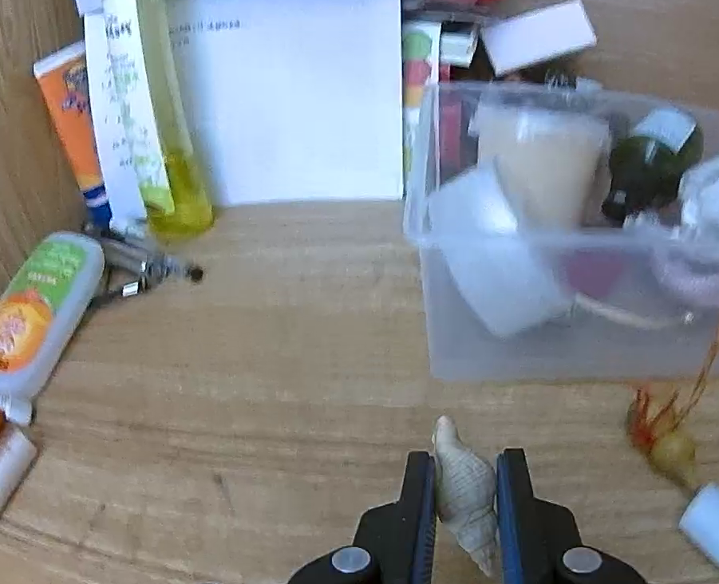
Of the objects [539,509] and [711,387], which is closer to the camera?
[539,509]

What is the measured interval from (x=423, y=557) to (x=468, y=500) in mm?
36

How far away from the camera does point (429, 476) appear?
0.105 metres

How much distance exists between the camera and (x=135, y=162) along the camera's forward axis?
271 mm

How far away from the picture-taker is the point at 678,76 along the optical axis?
0.318 m

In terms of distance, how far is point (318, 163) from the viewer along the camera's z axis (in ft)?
0.991

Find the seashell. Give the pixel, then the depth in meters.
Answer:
[464, 493], 0.110 meters

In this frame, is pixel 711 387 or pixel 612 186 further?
pixel 612 186

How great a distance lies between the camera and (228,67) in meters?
0.271

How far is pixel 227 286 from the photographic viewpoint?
0.846 ft

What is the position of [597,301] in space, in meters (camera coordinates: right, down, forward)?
(0.080, 0.002, 0.152)

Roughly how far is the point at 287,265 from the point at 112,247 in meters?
0.121

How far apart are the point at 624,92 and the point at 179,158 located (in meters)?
0.339

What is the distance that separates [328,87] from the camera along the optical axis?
0.886 feet

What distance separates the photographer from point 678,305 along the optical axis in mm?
148

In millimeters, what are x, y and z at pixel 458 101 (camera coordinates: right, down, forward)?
(52, -110, 262)

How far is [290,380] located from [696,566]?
172mm

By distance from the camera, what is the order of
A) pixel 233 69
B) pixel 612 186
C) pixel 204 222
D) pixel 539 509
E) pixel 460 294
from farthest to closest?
1. pixel 204 222
2. pixel 233 69
3. pixel 612 186
4. pixel 460 294
5. pixel 539 509

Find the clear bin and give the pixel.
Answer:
(669, 337)
